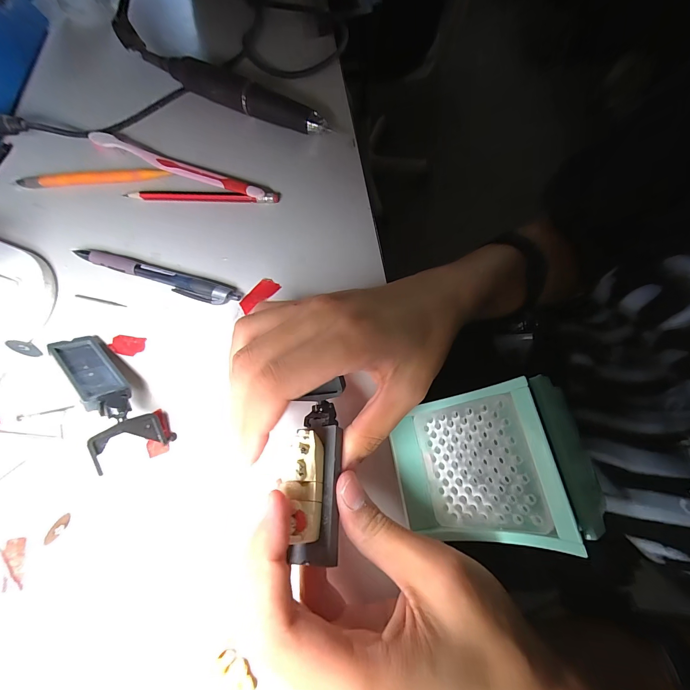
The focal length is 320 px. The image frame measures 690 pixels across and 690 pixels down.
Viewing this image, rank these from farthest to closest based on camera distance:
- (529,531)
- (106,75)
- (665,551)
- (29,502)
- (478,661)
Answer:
(106,75) → (665,551) → (29,502) → (529,531) → (478,661)

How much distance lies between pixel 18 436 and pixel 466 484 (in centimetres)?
29.1

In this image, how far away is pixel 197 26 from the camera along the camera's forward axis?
0.350 meters

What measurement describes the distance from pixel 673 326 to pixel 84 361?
0.403 meters

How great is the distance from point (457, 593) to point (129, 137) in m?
0.422

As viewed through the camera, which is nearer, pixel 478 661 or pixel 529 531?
pixel 478 661

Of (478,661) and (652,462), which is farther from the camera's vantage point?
(652,462)

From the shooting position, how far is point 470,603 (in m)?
0.129

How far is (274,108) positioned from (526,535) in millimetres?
356

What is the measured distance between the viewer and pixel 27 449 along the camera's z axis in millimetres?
213

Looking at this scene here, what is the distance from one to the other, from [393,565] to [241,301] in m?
0.195

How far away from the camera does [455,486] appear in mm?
179

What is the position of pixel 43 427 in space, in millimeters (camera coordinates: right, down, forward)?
(-206, 56, 218)

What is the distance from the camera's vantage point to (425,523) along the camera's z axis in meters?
0.187

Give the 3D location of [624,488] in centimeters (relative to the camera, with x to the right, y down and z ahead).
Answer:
(23.0, 11.8, 26.2)

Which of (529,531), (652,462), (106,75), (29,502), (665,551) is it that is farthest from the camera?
(106,75)

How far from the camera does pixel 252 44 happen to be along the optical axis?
1.083 feet

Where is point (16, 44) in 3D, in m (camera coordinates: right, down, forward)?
(-0.336, -0.308, 0.327)

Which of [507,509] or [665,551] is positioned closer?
[507,509]

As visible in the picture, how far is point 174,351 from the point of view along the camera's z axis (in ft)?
0.772

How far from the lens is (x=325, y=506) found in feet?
0.499

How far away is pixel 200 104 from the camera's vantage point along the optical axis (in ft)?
1.004

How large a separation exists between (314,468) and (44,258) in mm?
286
